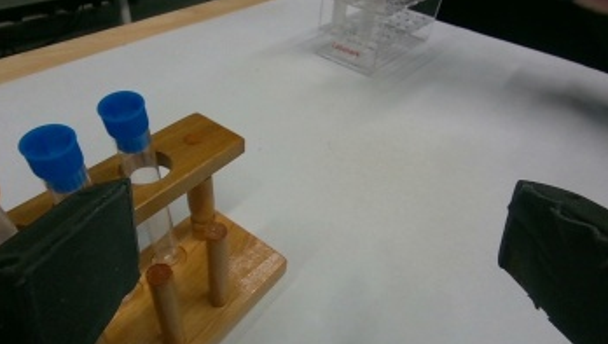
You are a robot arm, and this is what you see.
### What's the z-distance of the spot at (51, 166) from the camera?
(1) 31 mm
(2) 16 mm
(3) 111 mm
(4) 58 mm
3

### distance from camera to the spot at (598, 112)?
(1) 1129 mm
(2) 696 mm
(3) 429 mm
3

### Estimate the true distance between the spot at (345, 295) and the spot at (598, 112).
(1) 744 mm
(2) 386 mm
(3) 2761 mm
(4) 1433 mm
2

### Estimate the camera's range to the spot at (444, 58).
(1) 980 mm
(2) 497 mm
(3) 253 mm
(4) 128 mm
2

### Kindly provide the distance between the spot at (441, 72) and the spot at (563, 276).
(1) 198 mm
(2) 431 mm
2

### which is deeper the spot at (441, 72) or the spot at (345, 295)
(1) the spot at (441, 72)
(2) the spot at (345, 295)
1

